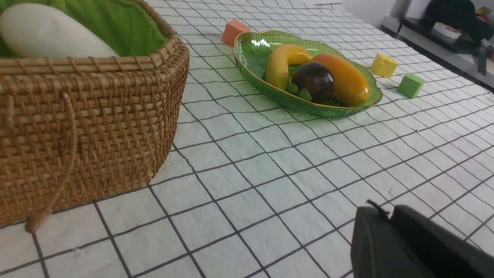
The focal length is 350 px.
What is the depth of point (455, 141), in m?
0.577
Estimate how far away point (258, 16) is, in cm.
81.1
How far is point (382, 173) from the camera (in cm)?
44.6
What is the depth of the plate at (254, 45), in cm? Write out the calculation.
Physical span ≈ 23.9 cm
Opposite edges: (234, 55), (381, 98)
Apparent span = sqrt((381 - 234)^2 + (98 - 55)^2) = 153 px
Depth = focal length * physical span / apparent span = 350 * 23.9 / 153 = 54.7 cm
